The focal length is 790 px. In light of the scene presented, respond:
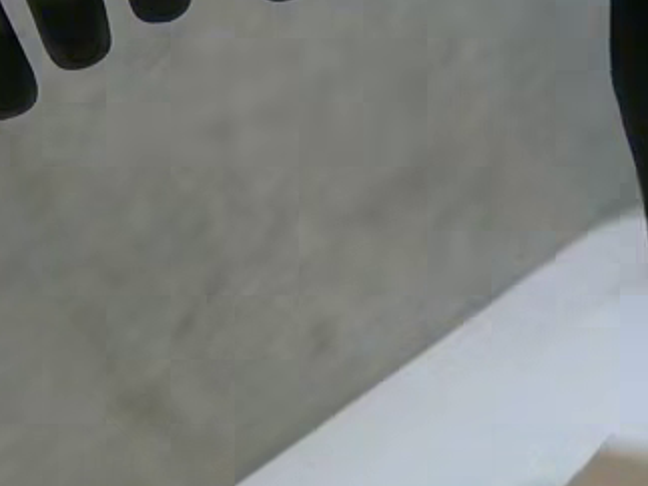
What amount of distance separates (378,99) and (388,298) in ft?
0.70

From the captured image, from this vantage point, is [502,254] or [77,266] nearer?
[77,266]

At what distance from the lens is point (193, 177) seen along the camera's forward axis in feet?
2.36

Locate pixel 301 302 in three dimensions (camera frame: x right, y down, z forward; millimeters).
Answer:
(-22, 58, 765)

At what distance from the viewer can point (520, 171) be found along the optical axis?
3.124ft

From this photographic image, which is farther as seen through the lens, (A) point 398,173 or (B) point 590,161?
(B) point 590,161

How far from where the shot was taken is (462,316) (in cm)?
87.2

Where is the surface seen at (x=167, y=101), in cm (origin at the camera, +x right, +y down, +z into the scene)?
(-14.3, -12.8, 71.7)

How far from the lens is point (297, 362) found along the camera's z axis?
75.3 centimetres

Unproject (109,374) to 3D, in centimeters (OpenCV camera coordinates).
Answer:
(-18.1, 11.1, 65.4)

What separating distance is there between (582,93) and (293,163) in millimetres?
458

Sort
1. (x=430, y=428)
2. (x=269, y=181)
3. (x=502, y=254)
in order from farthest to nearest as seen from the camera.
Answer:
(x=502, y=254), (x=269, y=181), (x=430, y=428)

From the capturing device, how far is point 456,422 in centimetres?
61.5

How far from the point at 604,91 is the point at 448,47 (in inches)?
10.69

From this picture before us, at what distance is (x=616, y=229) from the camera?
0.96 metres

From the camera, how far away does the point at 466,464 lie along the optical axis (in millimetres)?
534

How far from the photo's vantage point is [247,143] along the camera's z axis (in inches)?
29.79

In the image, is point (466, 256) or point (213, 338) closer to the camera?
point (213, 338)

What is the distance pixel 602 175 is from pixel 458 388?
0.48 meters

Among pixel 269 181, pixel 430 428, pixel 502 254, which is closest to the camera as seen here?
pixel 430 428

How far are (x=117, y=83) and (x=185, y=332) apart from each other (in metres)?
0.23

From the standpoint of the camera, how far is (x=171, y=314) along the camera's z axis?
691 mm

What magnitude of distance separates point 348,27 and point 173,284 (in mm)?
341
